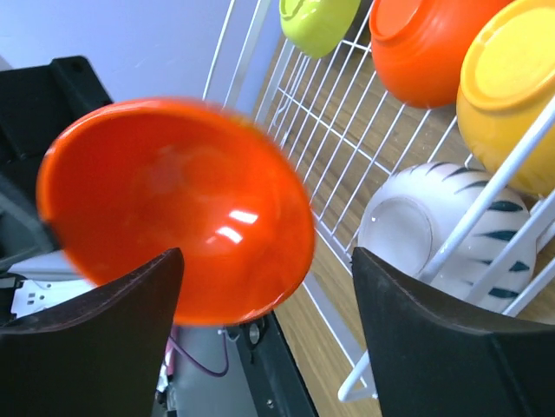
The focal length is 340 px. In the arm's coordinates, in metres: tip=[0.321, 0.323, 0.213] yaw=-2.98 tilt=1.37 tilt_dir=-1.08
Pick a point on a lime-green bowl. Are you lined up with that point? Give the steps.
Lime-green bowl: at (315, 25)
Where the gripper would land if lowered straight down: (287, 257)
Offset right in the picture: about -0.086 m (measured in the arm's xy plane; from this camera angle, the point appears right of the landing spot)
Offset up in the picture: about 0.270 m
Picture right, in the arm's axes = (cos(yaw), sin(yaw)) = (cos(-2.98), sin(-2.98)) = (-0.987, -0.161)
Picture up, in the arm's axes = (-sin(yaw), cos(yaw)) = (0.161, -0.987)
Move = offset right * picture right + offset up * picture up = -0.086 * (-0.987, -0.161) + 0.270 * (0.161, -0.987) = (0.128, -0.253) m
Target = tip + move = (0.321, 0.323) + (0.128, -0.253) = (0.449, 0.070) m
Distance to move = sqrt(0.128^2 + (-0.253)^2) = 0.284 m
Lined up (within 0.02 m)? 0.284 >= 0.02, so no
